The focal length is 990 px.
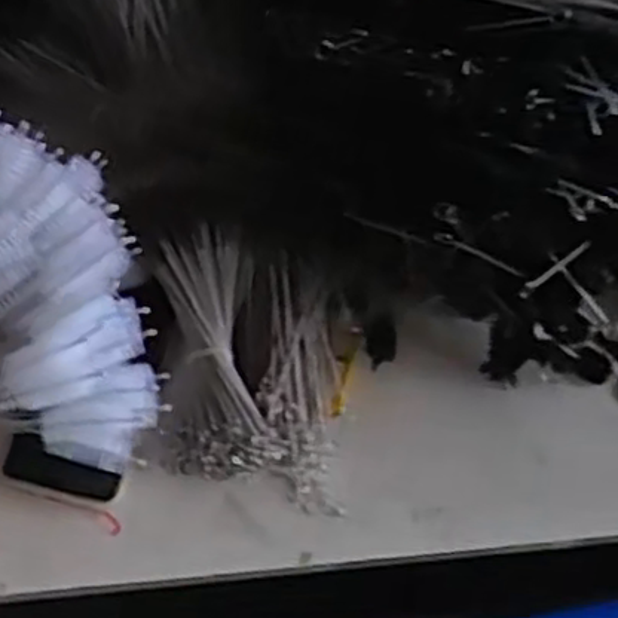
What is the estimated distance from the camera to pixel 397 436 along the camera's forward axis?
0.620 m

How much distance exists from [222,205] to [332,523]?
221 millimetres

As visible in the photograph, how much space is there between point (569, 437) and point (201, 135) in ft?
1.006

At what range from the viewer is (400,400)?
632 millimetres

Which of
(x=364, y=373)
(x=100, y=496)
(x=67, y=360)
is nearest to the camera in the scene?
(x=67, y=360)

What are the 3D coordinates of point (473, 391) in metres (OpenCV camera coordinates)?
(0.104, 0.053, 0.639)

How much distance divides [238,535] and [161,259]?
17.8cm

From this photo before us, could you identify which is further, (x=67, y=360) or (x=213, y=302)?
(x=213, y=302)

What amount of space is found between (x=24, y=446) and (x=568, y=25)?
40.4 centimetres

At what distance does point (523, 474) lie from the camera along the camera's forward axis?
2.004 feet

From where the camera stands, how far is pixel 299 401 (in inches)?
23.51

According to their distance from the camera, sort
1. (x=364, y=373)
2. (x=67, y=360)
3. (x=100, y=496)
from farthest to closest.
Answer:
(x=364, y=373)
(x=100, y=496)
(x=67, y=360)

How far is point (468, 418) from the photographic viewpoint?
629mm

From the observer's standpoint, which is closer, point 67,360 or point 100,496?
point 67,360

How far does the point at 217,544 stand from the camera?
0.572m

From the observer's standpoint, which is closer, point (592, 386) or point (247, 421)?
point (247, 421)

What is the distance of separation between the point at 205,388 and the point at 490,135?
22.0cm

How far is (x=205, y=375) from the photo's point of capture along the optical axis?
590 mm

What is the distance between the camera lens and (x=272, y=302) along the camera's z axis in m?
0.623

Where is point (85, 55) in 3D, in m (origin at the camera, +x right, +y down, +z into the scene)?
(-0.154, -0.173, 0.676)

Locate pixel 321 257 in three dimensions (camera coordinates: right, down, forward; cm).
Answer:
(0.7, -3.3, 64.4)

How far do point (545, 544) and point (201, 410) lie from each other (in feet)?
0.714

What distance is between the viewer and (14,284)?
1.854ft
